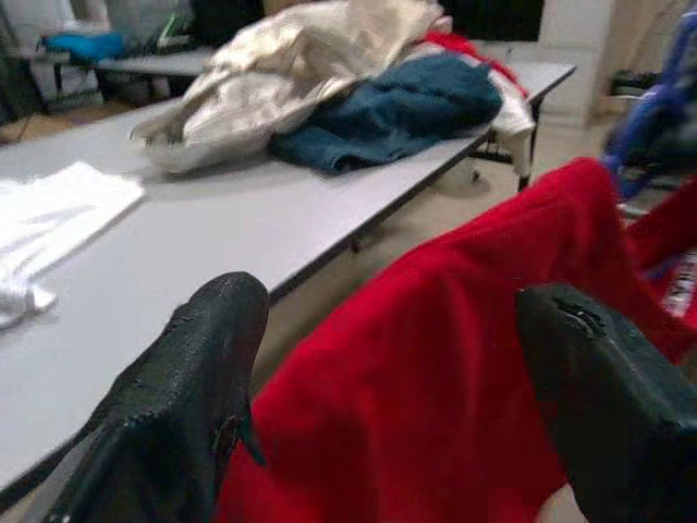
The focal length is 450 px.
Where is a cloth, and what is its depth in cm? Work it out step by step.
Pixel: (433, 97)
Edge pixels: (286, 160), (488, 74)
Size in the image = sqrt((488 - 286)^2 + (160 - 74)^2) = 220 px
Actual size: about 32.3 cm
Depth = focal length * actual size / size in the image = 450 * 32.3 / 220 = 66.1 cm
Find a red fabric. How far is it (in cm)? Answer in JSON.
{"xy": [453, 43], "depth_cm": 85.0}
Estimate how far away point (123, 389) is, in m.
0.061
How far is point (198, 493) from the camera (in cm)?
6.4
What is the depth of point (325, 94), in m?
0.615
